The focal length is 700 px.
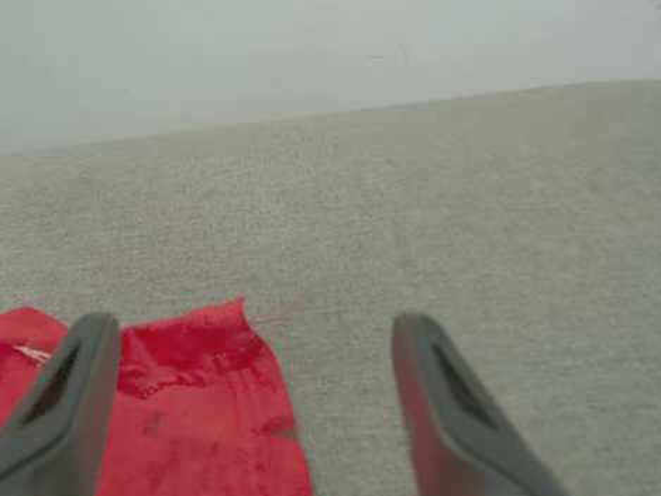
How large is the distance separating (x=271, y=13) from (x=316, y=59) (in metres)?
0.053

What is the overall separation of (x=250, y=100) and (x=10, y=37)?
20.1 centimetres

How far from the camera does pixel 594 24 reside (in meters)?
0.599

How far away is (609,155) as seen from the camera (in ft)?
1.153

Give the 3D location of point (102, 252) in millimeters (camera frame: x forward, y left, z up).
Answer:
(293, 100, -2)

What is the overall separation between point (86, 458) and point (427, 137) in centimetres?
32.0

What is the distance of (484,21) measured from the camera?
586 millimetres

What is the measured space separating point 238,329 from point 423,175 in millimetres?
150

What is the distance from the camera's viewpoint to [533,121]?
0.390m

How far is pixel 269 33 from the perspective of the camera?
1.859 ft

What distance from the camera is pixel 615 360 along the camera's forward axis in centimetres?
23.2

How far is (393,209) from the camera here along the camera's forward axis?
31.2 cm

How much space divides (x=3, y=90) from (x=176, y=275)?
384 millimetres

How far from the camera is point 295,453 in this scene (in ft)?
0.648

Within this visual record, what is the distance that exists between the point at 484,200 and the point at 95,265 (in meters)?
0.172

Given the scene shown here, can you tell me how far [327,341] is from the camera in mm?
240

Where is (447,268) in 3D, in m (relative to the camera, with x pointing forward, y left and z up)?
(0.274, -0.044, -0.008)

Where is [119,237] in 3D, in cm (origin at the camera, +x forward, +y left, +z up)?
(30.3, 9.5, 0.5)
